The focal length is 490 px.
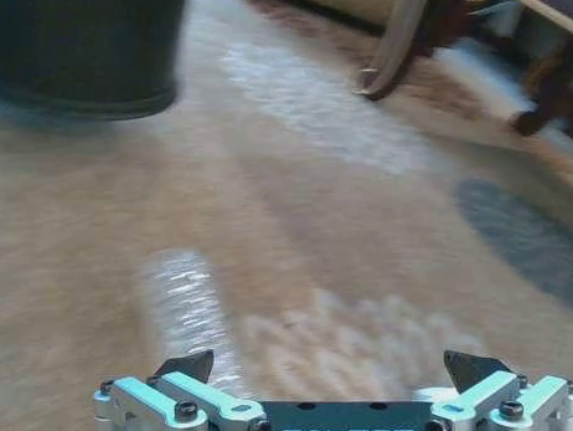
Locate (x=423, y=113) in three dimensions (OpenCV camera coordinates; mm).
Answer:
(341, -252, 1213)

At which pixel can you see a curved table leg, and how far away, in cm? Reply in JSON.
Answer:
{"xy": [412, 21], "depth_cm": 99.8}

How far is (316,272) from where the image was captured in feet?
1.719

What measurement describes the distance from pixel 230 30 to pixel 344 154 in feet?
1.460

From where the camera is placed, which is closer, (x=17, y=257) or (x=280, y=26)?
(x=17, y=257)

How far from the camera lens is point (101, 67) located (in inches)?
17.00

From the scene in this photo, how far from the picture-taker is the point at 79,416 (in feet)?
0.996

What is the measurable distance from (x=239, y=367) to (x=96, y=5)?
31.0 cm

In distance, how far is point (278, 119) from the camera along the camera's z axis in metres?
0.801

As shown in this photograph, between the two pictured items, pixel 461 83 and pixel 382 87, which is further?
pixel 461 83

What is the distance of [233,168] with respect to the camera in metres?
0.622

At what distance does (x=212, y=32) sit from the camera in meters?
1.000

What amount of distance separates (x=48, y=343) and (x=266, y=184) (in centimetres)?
34.6

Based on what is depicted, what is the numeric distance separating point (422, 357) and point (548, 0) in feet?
2.076

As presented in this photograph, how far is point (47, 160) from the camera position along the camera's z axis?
486mm

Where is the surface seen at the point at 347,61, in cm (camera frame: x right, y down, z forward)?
(16.0, -39.8, 128.3)

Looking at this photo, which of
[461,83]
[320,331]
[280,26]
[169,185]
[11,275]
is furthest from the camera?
[461,83]

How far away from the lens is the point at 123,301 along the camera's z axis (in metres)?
0.389
